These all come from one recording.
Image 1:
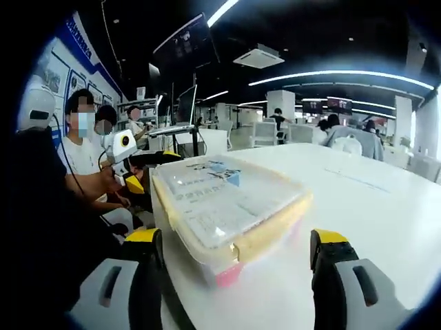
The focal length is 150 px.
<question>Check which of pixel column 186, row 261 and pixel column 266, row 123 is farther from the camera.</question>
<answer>pixel column 266, row 123</answer>
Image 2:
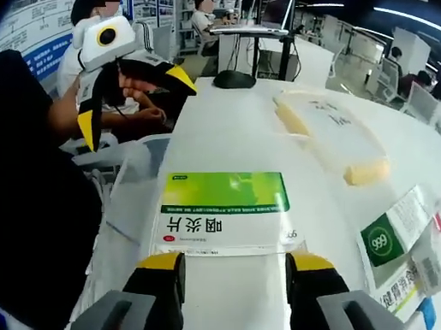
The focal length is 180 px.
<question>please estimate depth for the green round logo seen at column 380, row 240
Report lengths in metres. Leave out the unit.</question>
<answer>0.11</answer>
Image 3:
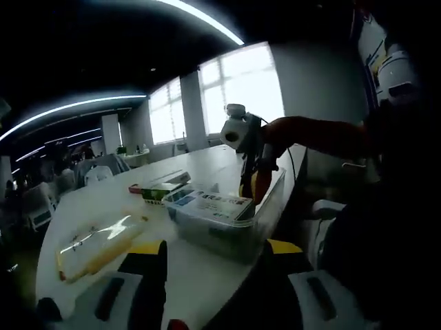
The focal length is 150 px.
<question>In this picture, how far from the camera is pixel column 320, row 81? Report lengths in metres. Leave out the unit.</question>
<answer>1.50</answer>
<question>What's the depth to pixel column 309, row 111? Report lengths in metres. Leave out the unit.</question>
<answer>1.81</answer>
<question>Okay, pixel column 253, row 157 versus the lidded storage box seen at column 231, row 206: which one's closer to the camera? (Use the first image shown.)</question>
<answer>lidded storage box seen at column 231, row 206</answer>
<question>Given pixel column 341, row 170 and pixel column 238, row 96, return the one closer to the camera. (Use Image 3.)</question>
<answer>pixel column 341, row 170</answer>
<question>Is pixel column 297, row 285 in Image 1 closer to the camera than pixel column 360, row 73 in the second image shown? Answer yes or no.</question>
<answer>Yes</answer>
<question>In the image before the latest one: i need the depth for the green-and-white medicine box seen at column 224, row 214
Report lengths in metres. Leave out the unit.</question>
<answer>0.14</answer>
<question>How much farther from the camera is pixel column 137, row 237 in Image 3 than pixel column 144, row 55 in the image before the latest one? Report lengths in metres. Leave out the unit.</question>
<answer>0.04</answer>
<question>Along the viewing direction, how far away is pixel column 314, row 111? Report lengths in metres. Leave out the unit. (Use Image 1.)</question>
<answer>3.16</answer>
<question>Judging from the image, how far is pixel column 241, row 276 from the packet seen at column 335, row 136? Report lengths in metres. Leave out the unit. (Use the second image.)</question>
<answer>0.25</answer>
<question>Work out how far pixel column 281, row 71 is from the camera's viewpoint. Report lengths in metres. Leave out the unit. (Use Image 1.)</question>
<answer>3.66</answer>
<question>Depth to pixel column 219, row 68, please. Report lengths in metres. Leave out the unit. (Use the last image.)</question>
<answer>2.43</answer>
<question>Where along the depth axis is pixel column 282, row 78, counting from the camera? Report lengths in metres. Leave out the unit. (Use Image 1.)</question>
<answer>3.85</answer>
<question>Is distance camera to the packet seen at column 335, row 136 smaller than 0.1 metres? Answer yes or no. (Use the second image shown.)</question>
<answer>No</answer>
